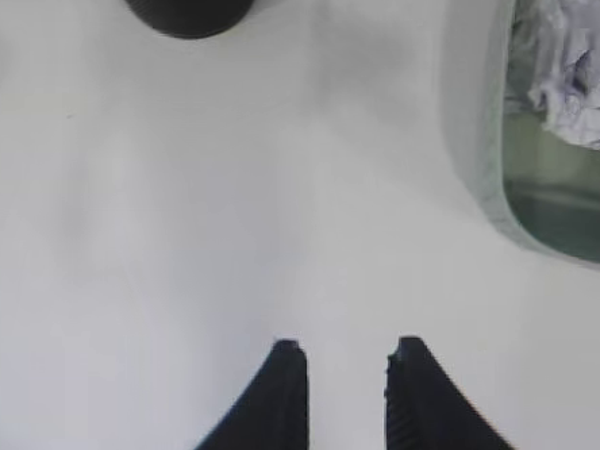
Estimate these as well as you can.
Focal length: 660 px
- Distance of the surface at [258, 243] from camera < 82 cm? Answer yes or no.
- yes
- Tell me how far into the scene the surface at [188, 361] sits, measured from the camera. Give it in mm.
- approximately 368 mm
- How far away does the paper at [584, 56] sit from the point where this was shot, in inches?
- approximately 12.2 in
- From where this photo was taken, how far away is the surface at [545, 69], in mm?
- approximately 314 mm
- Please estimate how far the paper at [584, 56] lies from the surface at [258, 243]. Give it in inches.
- approximately 7.6 in
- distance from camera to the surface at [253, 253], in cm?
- approximately 36.9 cm
